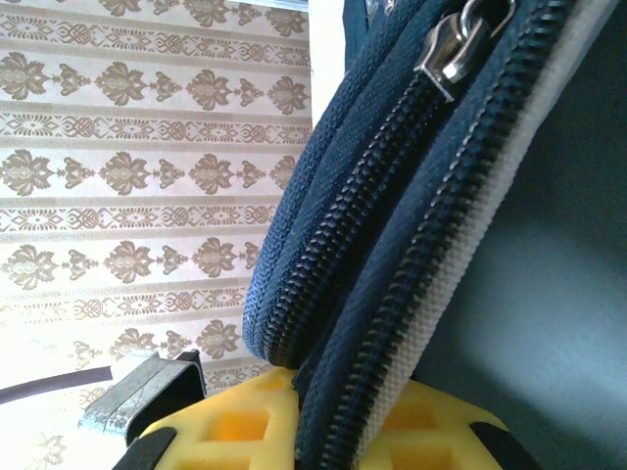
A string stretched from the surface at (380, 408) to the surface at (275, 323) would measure 2.6 cm.
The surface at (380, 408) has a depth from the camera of 5.8 cm.
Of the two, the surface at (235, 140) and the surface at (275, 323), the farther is the surface at (235, 140).
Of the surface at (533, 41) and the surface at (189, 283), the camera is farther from the surface at (189, 283).
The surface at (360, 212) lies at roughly 6.8 cm from the camera.
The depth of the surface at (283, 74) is 68.3 cm.
